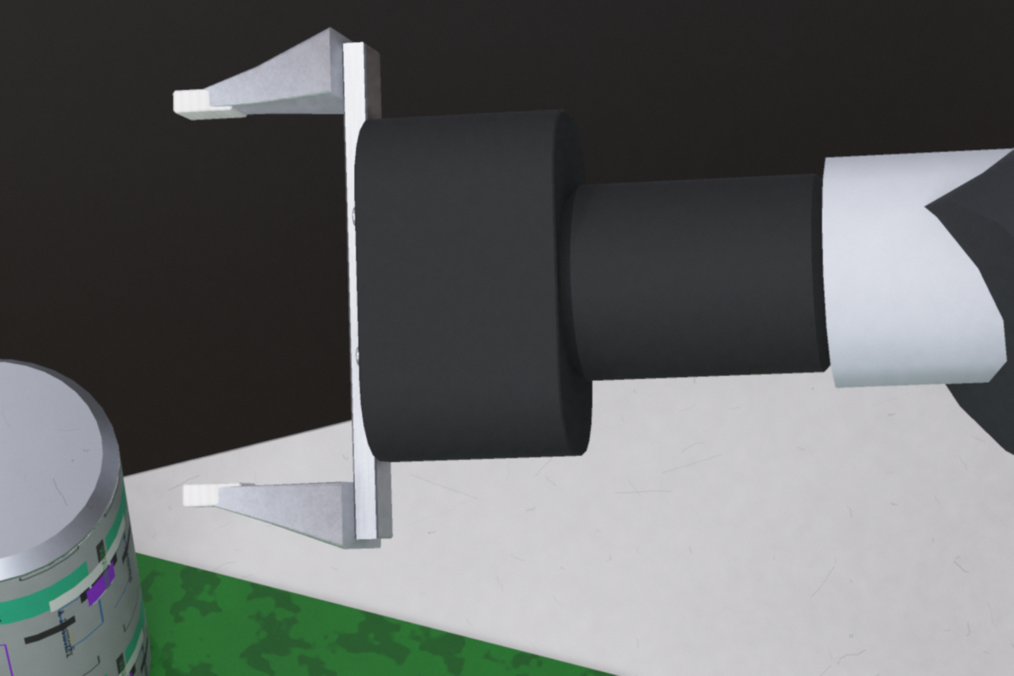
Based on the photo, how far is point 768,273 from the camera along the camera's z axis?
782mm

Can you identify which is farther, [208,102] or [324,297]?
[324,297]

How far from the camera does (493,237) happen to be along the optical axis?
792mm

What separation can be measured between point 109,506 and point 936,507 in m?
0.271

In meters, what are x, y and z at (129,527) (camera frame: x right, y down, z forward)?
(-0.105, 0.053, 0.917)

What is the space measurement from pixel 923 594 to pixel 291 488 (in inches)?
10.26

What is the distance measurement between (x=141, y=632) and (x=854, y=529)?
0.726 feet

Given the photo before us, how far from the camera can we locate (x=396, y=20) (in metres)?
1.253

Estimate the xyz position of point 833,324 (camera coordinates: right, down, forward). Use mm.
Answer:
(77, -3, 778)

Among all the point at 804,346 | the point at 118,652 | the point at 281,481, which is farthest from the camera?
the point at 281,481

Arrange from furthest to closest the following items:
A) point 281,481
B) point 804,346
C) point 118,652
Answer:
1. point 281,481
2. point 118,652
3. point 804,346

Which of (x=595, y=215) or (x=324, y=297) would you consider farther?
(x=324, y=297)

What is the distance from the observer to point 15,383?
35.58 inches

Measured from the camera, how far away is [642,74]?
1322mm

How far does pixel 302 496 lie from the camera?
807mm

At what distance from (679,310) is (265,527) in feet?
0.849

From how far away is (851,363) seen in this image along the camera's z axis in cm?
78.5

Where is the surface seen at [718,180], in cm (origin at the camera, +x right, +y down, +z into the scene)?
(5.1, -3.8, 80.1)

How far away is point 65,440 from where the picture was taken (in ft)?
2.927

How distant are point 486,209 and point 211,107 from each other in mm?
81

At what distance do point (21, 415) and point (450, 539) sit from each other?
164 mm

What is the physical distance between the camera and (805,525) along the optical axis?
1.010 m

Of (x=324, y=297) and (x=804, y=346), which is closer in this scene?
(x=804, y=346)
